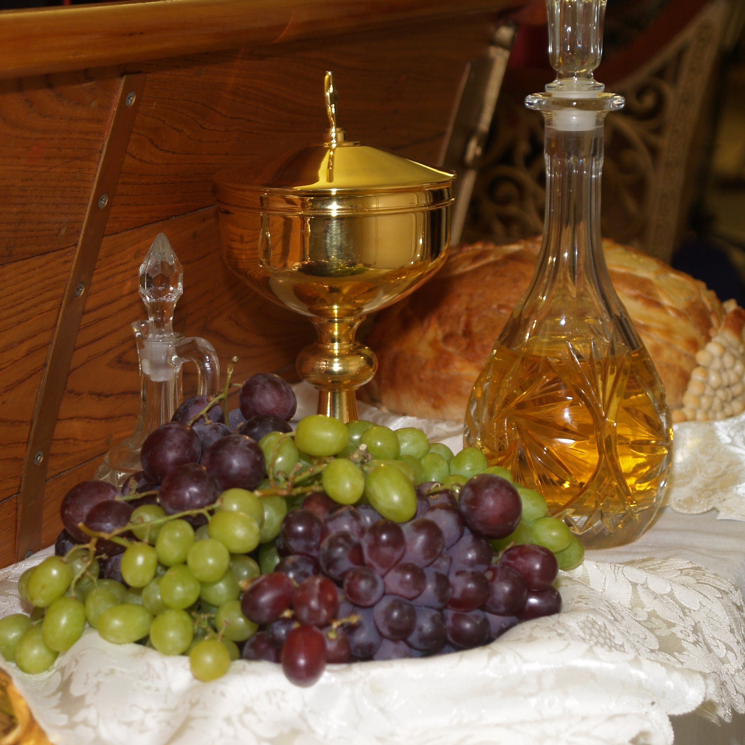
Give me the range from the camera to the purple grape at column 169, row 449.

85.4 centimeters

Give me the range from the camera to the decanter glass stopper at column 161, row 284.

99.7 centimeters

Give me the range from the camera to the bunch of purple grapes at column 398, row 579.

79.7 centimeters

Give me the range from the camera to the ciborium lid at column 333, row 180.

95.7 centimeters

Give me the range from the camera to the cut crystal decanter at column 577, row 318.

100.4 centimeters

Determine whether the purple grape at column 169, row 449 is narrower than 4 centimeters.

yes

